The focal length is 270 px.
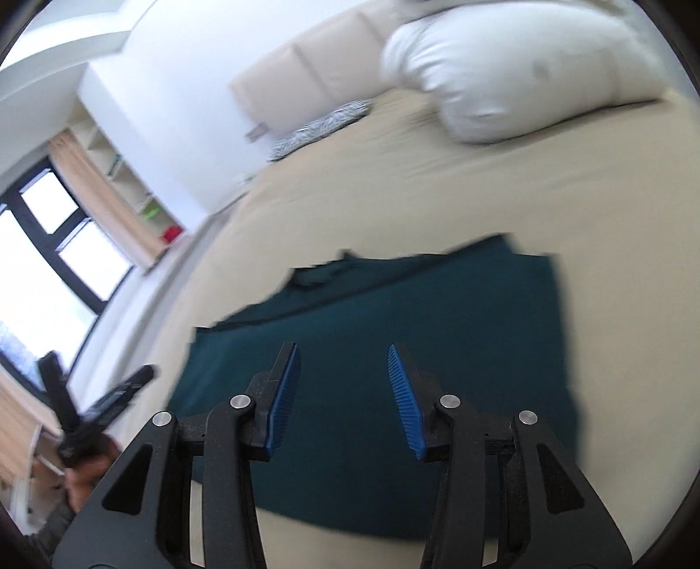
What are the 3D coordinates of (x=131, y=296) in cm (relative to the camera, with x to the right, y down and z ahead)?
(-189.9, 13.1, 186.0)

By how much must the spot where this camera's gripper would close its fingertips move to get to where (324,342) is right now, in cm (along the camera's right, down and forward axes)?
(-2.1, 2.4, 13.5)

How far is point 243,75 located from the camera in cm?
133.8

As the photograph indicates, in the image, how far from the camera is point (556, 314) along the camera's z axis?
6.16 inches

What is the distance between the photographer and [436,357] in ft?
0.626

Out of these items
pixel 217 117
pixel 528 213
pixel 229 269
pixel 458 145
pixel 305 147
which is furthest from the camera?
pixel 217 117

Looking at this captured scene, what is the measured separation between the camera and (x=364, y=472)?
0.155m

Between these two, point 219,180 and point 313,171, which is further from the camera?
point 219,180

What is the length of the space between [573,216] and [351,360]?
266mm

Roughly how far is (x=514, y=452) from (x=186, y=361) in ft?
1.549

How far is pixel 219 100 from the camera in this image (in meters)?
1.524

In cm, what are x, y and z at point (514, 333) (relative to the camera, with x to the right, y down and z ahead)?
(12.6, 3.8, 16.9)

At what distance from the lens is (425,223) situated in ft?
1.022

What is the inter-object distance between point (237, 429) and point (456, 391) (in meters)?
0.152

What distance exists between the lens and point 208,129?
66.31 inches

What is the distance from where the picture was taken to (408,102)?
0.880 m

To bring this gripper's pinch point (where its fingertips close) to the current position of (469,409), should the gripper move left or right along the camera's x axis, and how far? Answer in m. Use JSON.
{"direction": "right", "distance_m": 0.036}

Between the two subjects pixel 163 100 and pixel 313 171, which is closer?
pixel 313 171

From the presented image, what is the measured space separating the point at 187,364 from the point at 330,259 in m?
0.294

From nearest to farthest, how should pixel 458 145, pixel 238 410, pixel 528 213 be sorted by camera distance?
1. pixel 238 410
2. pixel 528 213
3. pixel 458 145

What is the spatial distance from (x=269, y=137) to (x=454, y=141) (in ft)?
5.847

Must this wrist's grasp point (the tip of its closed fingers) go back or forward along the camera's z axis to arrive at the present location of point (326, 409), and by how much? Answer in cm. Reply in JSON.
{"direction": "forward", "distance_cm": 7.8}

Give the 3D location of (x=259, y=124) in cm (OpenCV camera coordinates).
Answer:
(-63.8, -117.3, 170.8)

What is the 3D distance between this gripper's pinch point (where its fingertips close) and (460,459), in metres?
0.083

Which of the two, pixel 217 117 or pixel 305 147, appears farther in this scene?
pixel 217 117

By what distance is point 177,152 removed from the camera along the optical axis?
5.467 ft

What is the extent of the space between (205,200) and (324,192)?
174.9 centimetres
